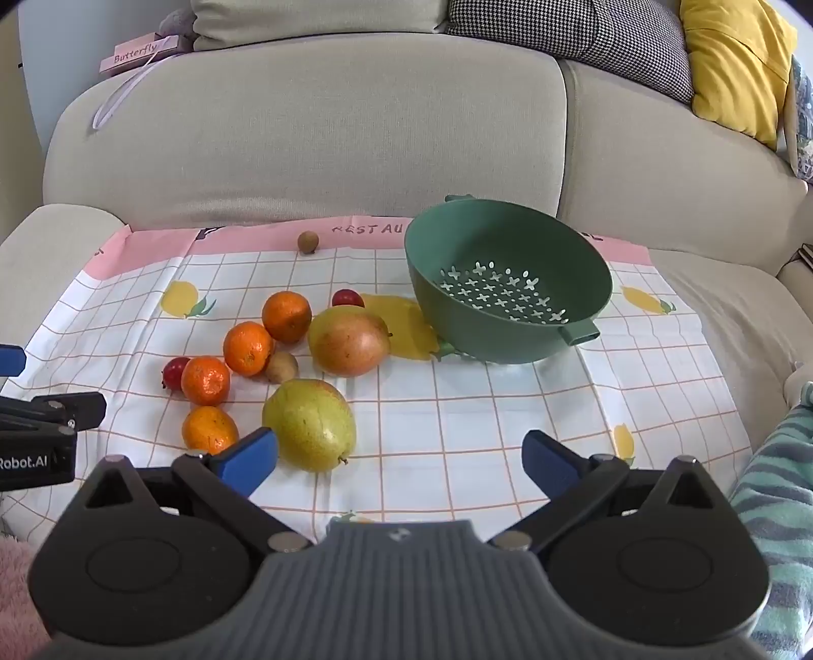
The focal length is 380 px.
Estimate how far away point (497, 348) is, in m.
0.299
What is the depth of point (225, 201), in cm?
51.3
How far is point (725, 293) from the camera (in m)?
0.460
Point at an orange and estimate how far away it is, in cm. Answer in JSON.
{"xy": [286, 312], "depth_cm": 32.4}
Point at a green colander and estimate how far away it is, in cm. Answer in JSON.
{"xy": [509, 287], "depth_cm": 41.8}
